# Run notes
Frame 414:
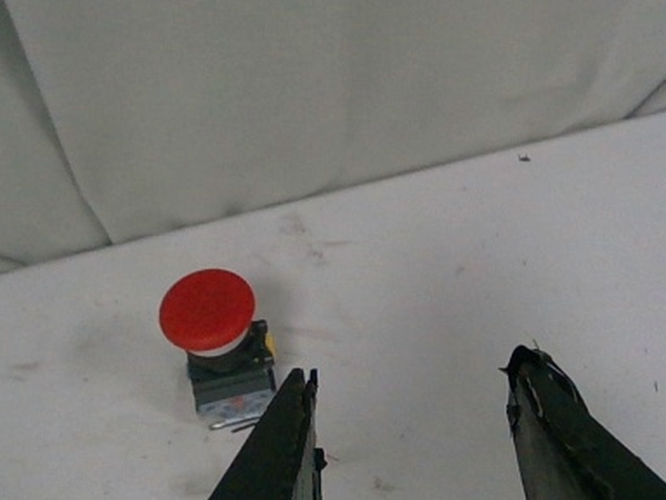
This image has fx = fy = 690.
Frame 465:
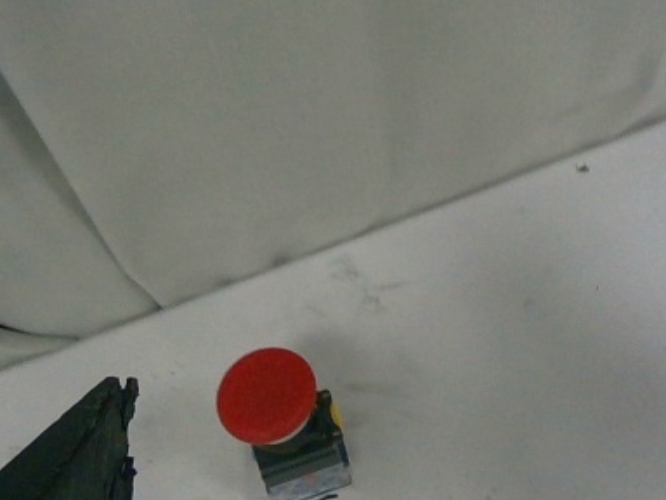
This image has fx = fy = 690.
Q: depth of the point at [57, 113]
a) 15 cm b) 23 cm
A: b
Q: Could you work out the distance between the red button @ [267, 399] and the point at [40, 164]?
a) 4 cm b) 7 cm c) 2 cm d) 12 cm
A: d
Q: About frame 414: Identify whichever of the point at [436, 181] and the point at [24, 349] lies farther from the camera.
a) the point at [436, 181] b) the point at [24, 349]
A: a
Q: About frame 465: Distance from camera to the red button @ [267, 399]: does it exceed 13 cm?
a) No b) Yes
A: b
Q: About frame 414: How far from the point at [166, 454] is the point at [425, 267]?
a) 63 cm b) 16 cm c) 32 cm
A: b
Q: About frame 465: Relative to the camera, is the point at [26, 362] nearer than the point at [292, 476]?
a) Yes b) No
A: b
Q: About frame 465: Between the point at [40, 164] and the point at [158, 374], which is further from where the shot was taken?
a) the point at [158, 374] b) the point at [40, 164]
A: a
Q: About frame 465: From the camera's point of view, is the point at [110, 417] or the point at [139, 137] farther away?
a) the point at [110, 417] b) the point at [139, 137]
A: b
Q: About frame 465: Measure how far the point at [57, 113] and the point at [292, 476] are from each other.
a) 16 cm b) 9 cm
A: a
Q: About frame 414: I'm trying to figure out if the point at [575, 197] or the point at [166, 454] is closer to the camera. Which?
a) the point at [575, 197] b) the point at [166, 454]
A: b
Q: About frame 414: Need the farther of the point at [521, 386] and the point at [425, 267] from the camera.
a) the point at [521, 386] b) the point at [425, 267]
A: b
